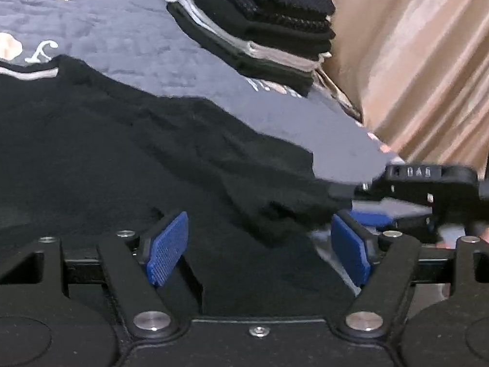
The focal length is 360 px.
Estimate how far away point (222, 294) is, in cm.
25.3
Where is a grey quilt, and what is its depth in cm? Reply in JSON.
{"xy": [113, 24], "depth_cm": 62.5}
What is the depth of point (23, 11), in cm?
47.2
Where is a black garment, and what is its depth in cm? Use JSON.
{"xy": [256, 68], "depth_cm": 74.8}
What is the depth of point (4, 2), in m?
0.456
